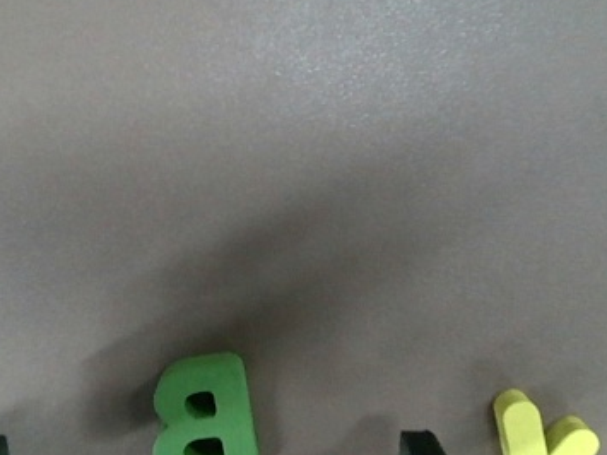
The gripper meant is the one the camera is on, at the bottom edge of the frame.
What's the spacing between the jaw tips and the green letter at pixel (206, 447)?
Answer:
0.1 cm
